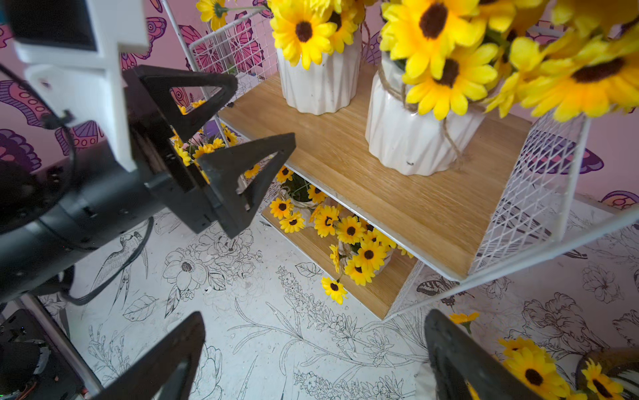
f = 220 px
In the gripper's camera frame, the direction toward the sixth pot at (x=530, y=364) is down.
The TCP must translate sideways to align with the sixth pot at (x=530, y=364), by 0.20 metres to the right.
To line up with the bottom board at (x=376, y=294), the gripper must shift right.
